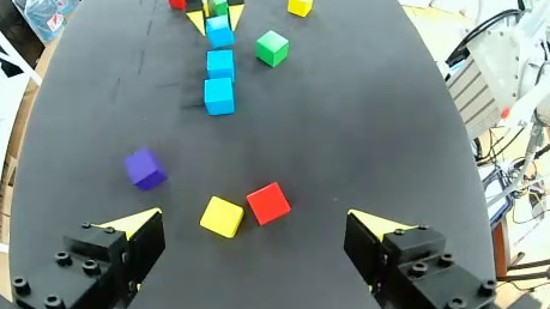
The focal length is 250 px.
Prompt: If this image loads line by line from the top down, which of the green cube seen at x=272, y=47 or the purple cube seen at x=144, y=170 appears on screen first?
Response: the green cube

Prompt: Imagine wiping the image blank with a sideways stroke beginning at the left border. Does the purple cube seen at x=144, y=170 vanish ahead of the centre point?
Response: yes

Prompt: If this photo were printed on thin paper and viewed from the printed side, on which side would the purple cube seen at x=144, y=170 be: right or left?
Response: left

Prompt: In pixel coordinates with the origin at the top-left and y increasing downward, which has the larger y value: the blue cube seen at x=219, y=89 or the yellow cube seen at x=222, y=217?
Response: the yellow cube

